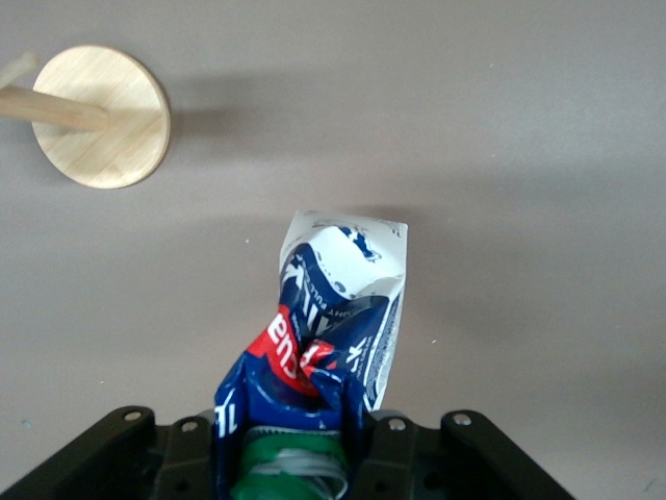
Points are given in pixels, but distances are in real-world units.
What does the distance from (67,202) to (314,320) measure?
368 millimetres

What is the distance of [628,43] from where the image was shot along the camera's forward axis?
1.153ft

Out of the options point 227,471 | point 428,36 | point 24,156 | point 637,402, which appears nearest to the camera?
point 227,471

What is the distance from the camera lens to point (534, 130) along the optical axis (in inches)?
14.55

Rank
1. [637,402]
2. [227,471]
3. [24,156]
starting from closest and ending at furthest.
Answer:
[227,471] < [24,156] < [637,402]

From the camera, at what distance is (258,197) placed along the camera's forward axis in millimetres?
389

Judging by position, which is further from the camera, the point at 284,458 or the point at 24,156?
the point at 24,156

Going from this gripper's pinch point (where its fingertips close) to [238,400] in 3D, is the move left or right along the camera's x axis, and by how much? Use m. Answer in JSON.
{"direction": "left", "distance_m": 0.018}

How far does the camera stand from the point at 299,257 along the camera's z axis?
15.0cm

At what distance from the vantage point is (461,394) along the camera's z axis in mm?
429

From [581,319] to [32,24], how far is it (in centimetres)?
59.1

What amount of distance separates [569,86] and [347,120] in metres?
0.203

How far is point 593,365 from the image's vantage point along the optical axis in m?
0.418

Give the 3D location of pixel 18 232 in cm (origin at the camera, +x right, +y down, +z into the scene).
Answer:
(-32.1, -2.2, 40.3)

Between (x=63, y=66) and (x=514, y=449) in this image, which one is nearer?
(x=514, y=449)

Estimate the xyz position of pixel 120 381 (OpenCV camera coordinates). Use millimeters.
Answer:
(-236, 139, 437)

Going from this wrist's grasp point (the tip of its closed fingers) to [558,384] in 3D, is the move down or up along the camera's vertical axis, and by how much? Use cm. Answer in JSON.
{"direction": "down", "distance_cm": 7.6}

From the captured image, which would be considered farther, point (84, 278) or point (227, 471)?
point (84, 278)

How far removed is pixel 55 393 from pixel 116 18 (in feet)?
1.284

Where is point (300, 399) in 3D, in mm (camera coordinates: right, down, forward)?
(-11, 43, 120)

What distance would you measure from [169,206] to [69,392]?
0.798 ft

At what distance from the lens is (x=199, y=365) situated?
16.94 inches

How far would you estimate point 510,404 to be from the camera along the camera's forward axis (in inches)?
16.96

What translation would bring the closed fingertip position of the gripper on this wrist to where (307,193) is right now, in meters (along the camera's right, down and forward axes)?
(-0.017, -0.121, 0.223)

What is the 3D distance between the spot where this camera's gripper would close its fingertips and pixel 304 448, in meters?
0.054

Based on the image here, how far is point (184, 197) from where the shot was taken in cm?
39.1

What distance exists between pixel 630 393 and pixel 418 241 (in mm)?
283
